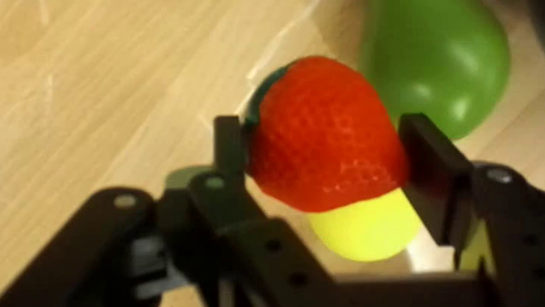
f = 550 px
Input: Checking: how far is the surface at (458, 134) from my camera right now?
Output: 237 mm
Input: Checking: how far is the green pear near (431, 43) from my camera right now?
Output: 220 mm
Input: Checking: how far is the surface at (262, 37) from my camera right now?
Output: 257 mm
Input: Checking: how far is the surface at (289, 74) from my camera right now?
Output: 161 mm
Input: Checking: how far is the surface at (225, 189) from my camera right now?
Output: 122 mm
Input: Checking: how far is the surface at (312, 42) from my camera right now?
Output: 264 mm
